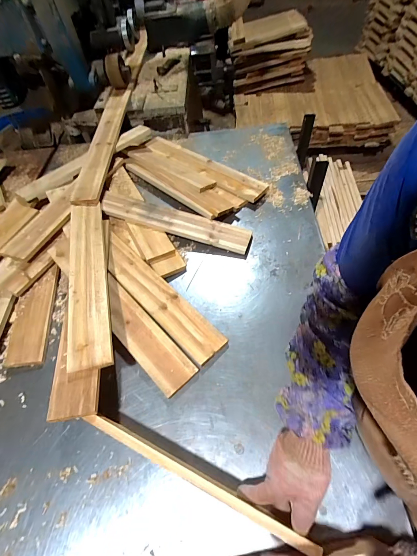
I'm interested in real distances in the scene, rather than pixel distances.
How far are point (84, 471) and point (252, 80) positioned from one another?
224.9cm

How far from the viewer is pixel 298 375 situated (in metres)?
0.396

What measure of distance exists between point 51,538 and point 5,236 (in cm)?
66.1

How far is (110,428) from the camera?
0.464 m

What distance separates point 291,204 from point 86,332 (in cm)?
64.0

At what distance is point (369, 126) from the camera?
165.1 centimetres

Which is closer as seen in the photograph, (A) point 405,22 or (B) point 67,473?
(B) point 67,473

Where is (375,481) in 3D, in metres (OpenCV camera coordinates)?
(0.268, 0.327, 0.450)

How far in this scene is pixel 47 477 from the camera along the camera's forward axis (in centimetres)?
48.7

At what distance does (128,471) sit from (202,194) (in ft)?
2.230

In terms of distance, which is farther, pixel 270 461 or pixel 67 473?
pixel 67 473

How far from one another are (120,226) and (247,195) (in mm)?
380

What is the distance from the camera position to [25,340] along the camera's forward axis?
615 millimetres

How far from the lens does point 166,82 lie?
3.574 ft

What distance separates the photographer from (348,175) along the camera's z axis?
3.553ft

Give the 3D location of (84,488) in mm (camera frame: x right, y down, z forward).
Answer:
(-211, 357, 477)

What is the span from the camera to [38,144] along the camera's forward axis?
139.5cm

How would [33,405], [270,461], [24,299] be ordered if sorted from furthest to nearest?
[24,299]
[33,405]
[270,461]

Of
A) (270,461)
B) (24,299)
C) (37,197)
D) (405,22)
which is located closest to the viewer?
(270,461)

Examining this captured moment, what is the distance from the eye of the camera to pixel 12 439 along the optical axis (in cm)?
52.9

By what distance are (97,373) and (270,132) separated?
0.964 meters

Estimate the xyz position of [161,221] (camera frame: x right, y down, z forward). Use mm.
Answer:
(-130, -156, 772)
